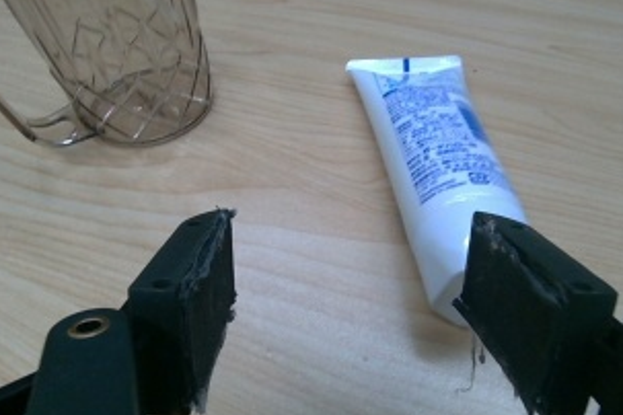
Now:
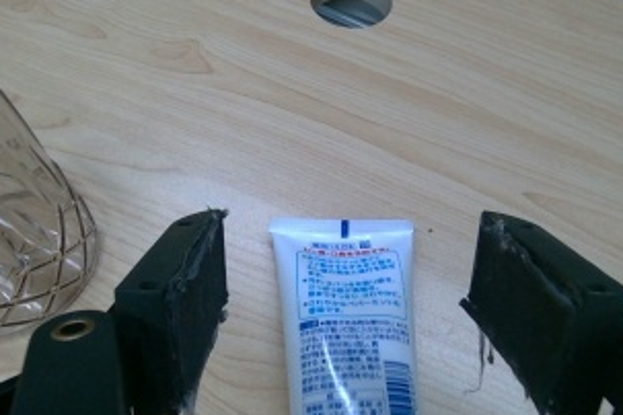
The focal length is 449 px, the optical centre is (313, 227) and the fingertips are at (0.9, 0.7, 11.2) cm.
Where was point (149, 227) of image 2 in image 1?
[249, 82]
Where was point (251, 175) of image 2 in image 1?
[325, 50]
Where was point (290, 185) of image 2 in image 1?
[356, 52]
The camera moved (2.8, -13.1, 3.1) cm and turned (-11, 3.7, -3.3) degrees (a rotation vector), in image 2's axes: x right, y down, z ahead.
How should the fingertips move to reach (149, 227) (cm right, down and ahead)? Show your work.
Match in image 1: (249, 82)
Lens distortion: small
Corrected for the turn = (249, 82) rotated by (11, -3.7, 3.3) degrees = (224, -28)
Disparity in y = -28 - 227 = -255 px
Pixels from centre = -28 - 227 = -255 px
Depth = (focal length * move down - pixels from centre * move ahead) / disparity = (449 * (-13.1) - (-255) * 3.1) / (-255) = (-5881.9 - (-790.5)) / (-255) = -5091.4 / (-255) = 20.0 cm
Right of the camera = (x - centre x) * depth / focal length = (149 - 313) * 20.0 / 449 = -7.3 cm
Down from the camera = (y - centre y) * depth / focal length = (227 - 227) * 20.0 / 449 = 0.0 cm
Offset = (right, down, depth) - fingertips = (-7.3, 0.0, 20.0) - (0.9, 0.7, 11.2) = (-8.2, -0.7, 8.8) cm
Between the fingers? no
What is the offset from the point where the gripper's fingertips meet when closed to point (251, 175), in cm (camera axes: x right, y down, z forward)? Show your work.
Match in image 1: (325, 50)
Lens distortion: small
Corrected for the turn = (325, 50) rotated by (11, -3.7, 3.3) degrees = (310, -59)
Disparity in y = -59 - 175 = -234 px
Pixels from centre = -59 - 227 = -286 px
Depth = (focal length * move down - pixels from centre * move ahead) / disparity = (449 * (-13.1) - (-286) * 3.1) / (-234) = (-5881.9 - (-886.6)) / (-234) = -4995.3 / (-234) = 21.3 cm
Right of the camera = (x - centre x) * depth / focal length = (251 - 313) * 21.3 / 449 = -2.9 cm
Down from the camera = (y - centre y) * depth / focal length = (175 - 227) * 21.3 / 449 = -2.5 cm
Offset = (right, down, depth) - fingertips = (-2.9, -2.5, 21.3) - (0.9, 0.7, 11.2) = (-3.8, -3.2, 10.1) cm
Between the fingers? no
